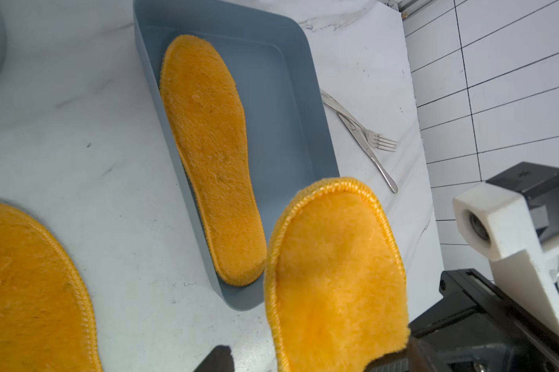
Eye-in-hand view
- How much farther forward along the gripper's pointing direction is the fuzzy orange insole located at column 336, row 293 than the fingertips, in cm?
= 4.3
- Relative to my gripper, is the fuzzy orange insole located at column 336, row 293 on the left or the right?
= right
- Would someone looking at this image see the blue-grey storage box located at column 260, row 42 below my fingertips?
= no
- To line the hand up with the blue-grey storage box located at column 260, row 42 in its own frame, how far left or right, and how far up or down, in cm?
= left by 6.1 and up by 10.9
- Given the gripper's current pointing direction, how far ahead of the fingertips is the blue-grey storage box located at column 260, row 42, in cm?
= 30.5
